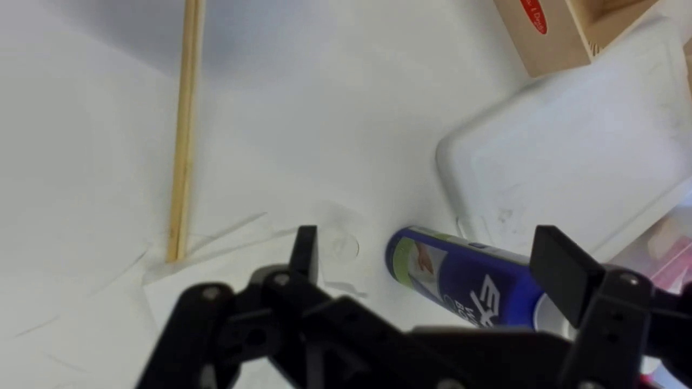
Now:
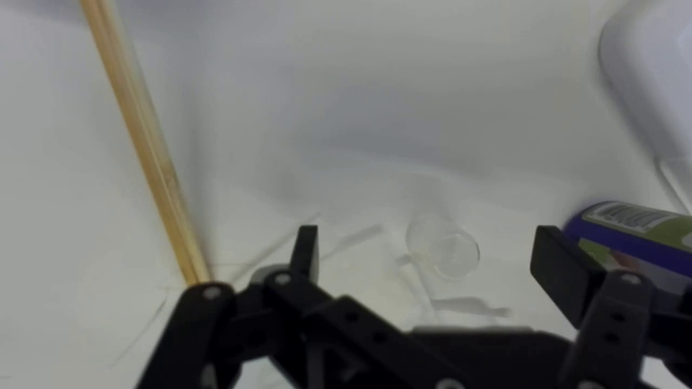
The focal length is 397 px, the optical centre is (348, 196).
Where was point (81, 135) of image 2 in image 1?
[120, 127]
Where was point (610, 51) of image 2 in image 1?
[441, 154]
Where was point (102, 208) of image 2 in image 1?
[119, 179]
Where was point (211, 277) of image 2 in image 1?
[185, 245]
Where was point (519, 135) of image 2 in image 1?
[390, 189]
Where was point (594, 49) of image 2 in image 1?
[434, 151]
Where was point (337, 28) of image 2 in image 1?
[301, 104]
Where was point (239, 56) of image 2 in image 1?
[239, 105]
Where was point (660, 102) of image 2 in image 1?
[460, 187]
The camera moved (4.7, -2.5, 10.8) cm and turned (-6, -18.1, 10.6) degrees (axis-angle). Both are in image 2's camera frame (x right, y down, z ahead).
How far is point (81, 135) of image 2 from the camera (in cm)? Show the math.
Same point in image 1: (120, 127)
Lens distortion: small
With the camera's turn undone = (120, 127) rotated by (6, 18.1, -10.6) degrees = (251, 122)
Disparity in x = 251 - 81 = 170 px
Pixels from centre = 251 - 348 = -97 px
Depth = (focal length * move right - pixels from centre * move ahead) / disparity = (397 * 4.7 - (-97) * 10.8) / 170 = (1865.9 - (-1047.6)) / 170 = 2913.5 / 170 = 17.1 cm
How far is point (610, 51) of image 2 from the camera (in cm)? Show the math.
Same point in image 1: (441, 154)
Lens distortion: small
With the camera's turn undone = (441, 154) rotated by (6, 18.1, -10.6) degrees = (576, 70)
Disparity in x = 576 - 610 = -34 px
Pixels from centre = 576 - 348 = 228 px
Depth = (focal length * move right - pixels from centre * move ahead) / disparity = (397 * 4.7 - 228 * 10.8) / (-34) = (1865.9 - 2462.4) / (-34) = -596.5 / (-34) = 17.5 cm
